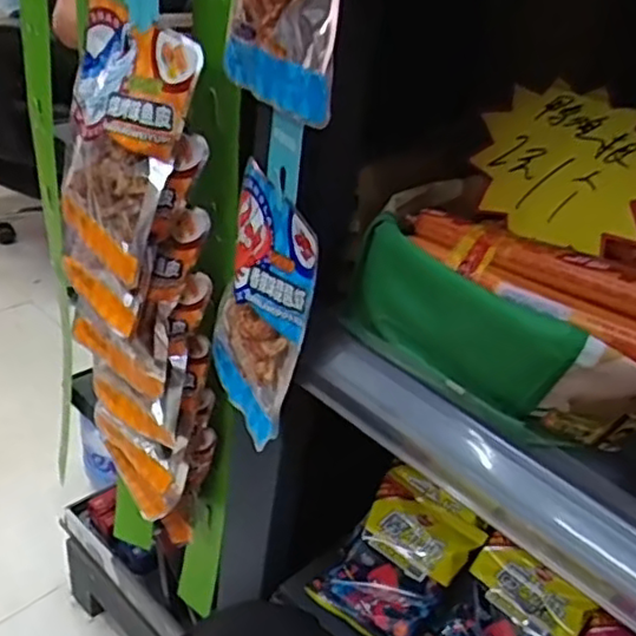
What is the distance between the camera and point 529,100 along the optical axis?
0.49m

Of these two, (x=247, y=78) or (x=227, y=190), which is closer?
(x=247, y=78)

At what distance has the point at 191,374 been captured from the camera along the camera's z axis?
586 mm

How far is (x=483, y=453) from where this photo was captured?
1.278ft

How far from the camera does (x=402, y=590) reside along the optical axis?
0.61 meters

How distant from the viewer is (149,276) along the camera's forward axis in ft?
1.71

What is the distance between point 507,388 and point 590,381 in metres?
0.05

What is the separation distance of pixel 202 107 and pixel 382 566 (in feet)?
1.36

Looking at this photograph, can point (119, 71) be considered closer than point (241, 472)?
Yes

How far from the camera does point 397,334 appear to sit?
0.42 m

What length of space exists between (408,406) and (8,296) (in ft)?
4.93

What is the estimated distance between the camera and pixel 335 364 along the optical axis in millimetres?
451

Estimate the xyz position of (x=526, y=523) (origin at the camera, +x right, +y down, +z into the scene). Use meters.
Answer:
(0.114, 0.111, 0.369)

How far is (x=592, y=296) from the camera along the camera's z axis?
0.36 meters

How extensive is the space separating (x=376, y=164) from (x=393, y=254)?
0.23 meters

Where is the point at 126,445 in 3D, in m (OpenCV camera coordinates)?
(-0.180, 0.120, 0.648)

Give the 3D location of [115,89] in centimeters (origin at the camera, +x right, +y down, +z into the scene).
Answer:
(-13.3, -14.9, 48.1)

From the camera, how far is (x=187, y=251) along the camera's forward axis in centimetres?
51.6

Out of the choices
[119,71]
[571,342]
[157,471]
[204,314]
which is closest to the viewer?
[571,342]

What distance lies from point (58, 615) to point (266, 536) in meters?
0.64

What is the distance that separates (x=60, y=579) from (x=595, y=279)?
40.07 inches

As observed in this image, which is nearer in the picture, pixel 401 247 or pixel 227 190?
pixel 401 247

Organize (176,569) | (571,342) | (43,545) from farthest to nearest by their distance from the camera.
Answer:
(43,545), (176,569), (571,342)
